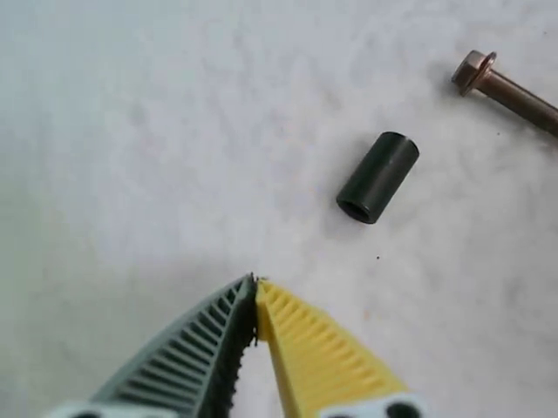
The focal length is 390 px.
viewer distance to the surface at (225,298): 11.3 cm.
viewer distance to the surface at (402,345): 15.0 cm.
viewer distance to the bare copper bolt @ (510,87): 17.3 cm.
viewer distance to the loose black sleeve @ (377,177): 15.5 cm.
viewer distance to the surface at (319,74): 19.0 cm.
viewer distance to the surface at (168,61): 19.5 cm.
